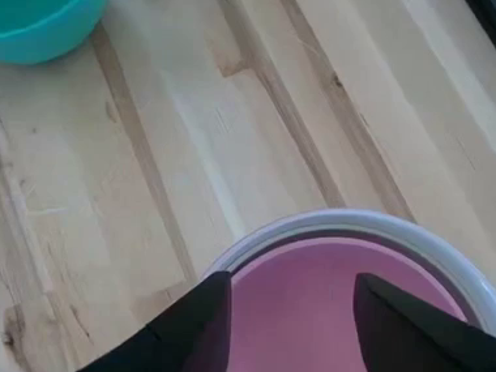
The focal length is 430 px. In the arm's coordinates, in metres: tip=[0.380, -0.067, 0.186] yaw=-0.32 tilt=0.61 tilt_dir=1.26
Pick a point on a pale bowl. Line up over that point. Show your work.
Pale bowl: at (452, 269)
Spot straight below the gripper: (273, 312)
Gap right in the picture ≈ 0.095 m
Gap up in the picture ≈ 0.022 m
Picture right, in the arm's axes = (cos(yaw), sin(yaw)) = (cos(-0.32), sin(-0.32)) = (0.949, -0.315)
Picture up, in the arm's axes = (-sin(yaw), cos(yaw)) = (0.315, 0.949)
Move = gap right × picture right + gap up × picture up = 0.095 × (0.949, -0.315) + 0.022 × (0.315, 0.949) = (0.097, -0.009) m
Goal = tip + move = (0.380, -0.067) + (0.097, -0.009) = (0.477, -0.076) m
Length of the move = √(0.097² + (-0.009)²) = 0.097 m
Already lined up (within 0.02 m)? 0.097 ≥ 0.02, so no
